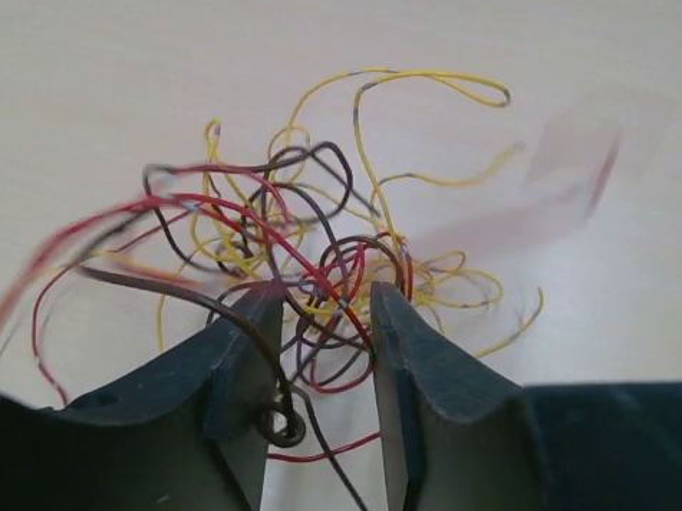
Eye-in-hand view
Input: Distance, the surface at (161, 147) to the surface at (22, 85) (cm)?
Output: 8.9 cm
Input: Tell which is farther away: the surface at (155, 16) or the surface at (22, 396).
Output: the surface at (155, 16)
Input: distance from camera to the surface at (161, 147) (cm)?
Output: 28.2 cm
